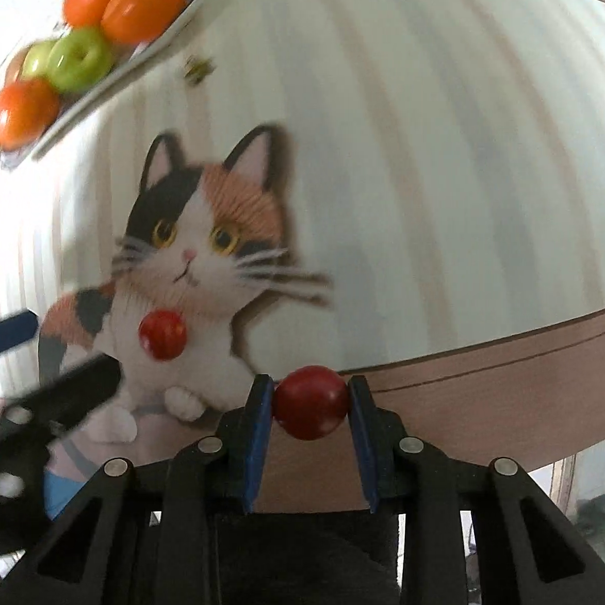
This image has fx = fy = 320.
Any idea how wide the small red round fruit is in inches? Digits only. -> 1.2
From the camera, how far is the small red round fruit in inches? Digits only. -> 4.3
